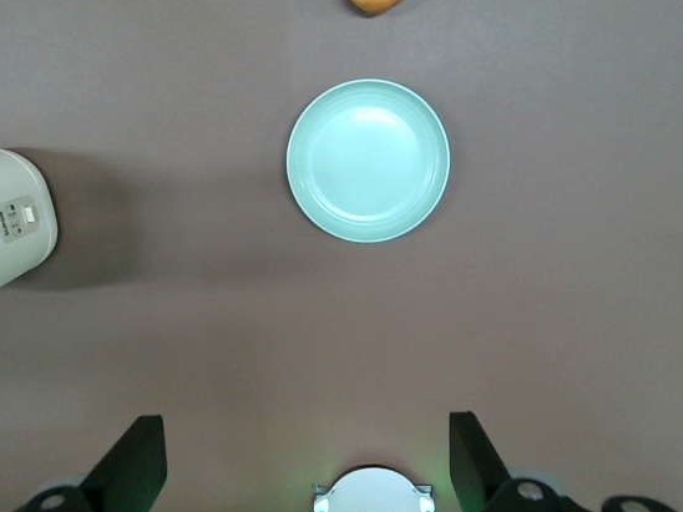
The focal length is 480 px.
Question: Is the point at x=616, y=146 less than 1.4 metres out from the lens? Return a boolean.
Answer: true

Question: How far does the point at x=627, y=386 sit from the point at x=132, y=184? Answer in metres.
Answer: around 0.742 metres

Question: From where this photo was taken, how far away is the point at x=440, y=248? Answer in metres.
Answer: around 0.634 metres

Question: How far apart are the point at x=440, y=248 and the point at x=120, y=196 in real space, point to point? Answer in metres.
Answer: around 0.423 metres

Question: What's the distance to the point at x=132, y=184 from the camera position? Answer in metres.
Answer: around 0.615 metres

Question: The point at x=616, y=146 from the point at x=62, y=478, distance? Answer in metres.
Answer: around 0.937 metres

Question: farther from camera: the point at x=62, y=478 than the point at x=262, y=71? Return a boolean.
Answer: true

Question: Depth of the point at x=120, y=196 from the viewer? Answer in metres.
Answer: around 0.619 metres

